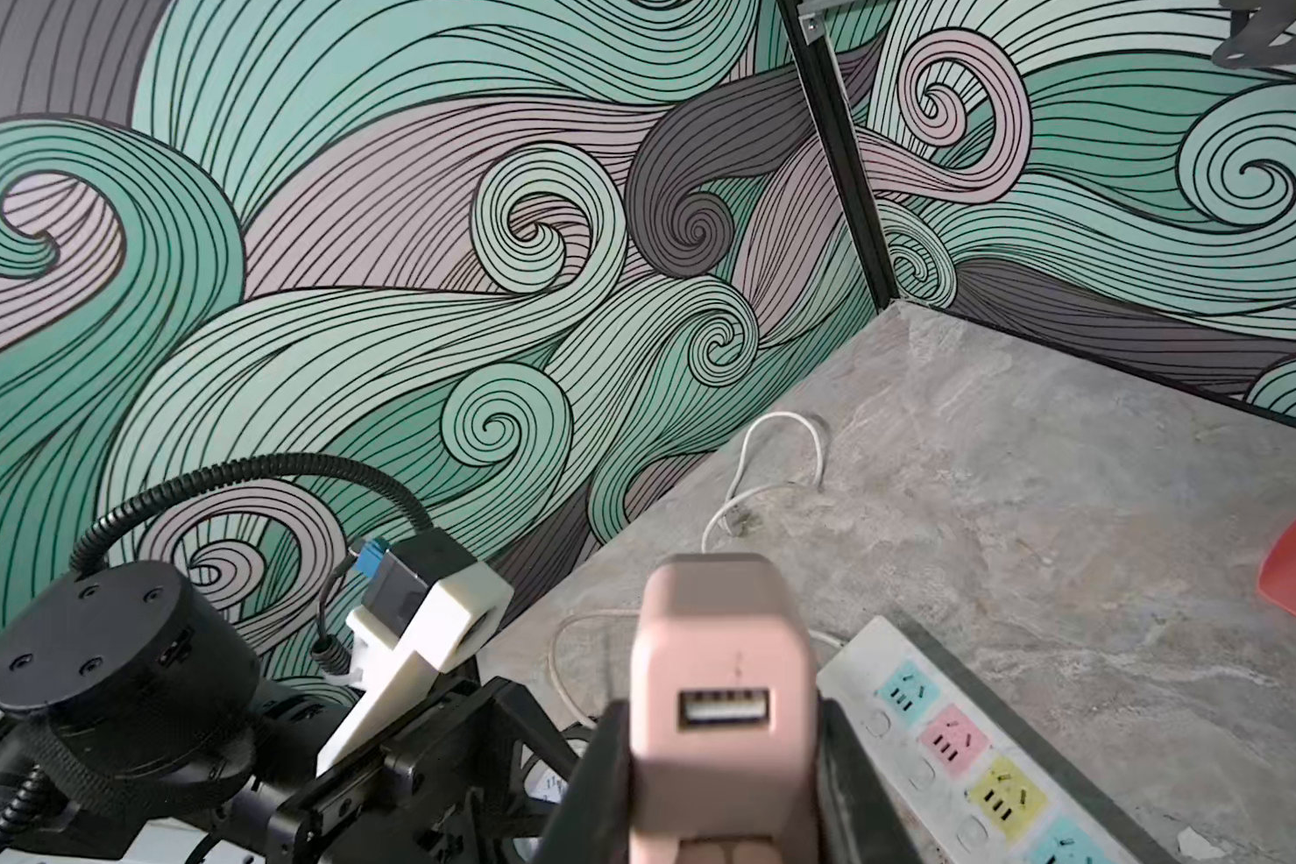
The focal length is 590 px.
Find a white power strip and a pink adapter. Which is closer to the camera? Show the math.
White power strip: at (1039, 860), depth ≈ 34.0 cm
Pink adapter: at (724, 842), depth ≈ 7.8 cm
Depths: 7.8 < 34.0
Closer: pink adapter
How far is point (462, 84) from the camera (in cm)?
56.9
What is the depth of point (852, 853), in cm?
6.6
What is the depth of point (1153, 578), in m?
0.448
